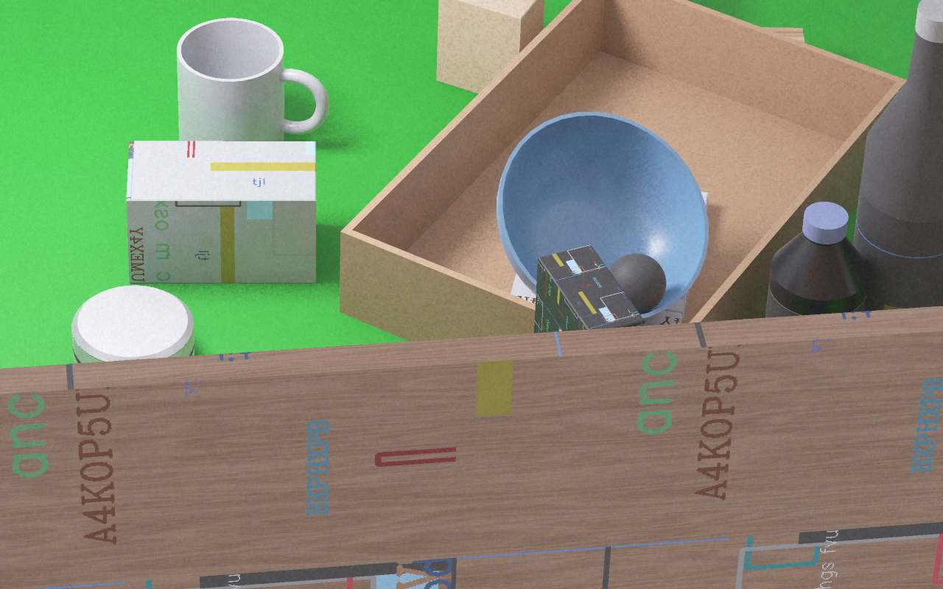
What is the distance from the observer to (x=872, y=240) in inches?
100.18

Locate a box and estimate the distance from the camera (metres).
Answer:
(222, 211), 2.635 metres

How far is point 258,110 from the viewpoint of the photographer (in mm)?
2751

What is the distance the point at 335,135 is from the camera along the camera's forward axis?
2.81m

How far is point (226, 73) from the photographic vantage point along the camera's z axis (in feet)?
9.24

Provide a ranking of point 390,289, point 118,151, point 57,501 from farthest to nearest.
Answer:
point 118,151, point 390,289, point 57,501

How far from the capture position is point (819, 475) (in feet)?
6.61

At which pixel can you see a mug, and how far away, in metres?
[239,85], 2.729 metres

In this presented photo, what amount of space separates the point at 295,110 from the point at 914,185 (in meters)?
0.56

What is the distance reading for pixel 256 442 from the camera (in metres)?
1.94

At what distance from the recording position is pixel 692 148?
9.223 feet

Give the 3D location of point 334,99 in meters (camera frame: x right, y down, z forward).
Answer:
(-0.105, -0.150, 2.850)

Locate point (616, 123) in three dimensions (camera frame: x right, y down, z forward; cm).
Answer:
(10.3, -12.2, 265.0)

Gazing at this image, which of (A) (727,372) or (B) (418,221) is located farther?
(B) (418,221)

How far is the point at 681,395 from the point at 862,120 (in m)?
0.88

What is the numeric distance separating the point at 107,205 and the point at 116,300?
0.15m

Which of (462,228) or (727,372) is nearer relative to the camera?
(727,372)

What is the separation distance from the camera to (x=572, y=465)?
1983mm

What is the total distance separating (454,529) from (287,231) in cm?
68.0
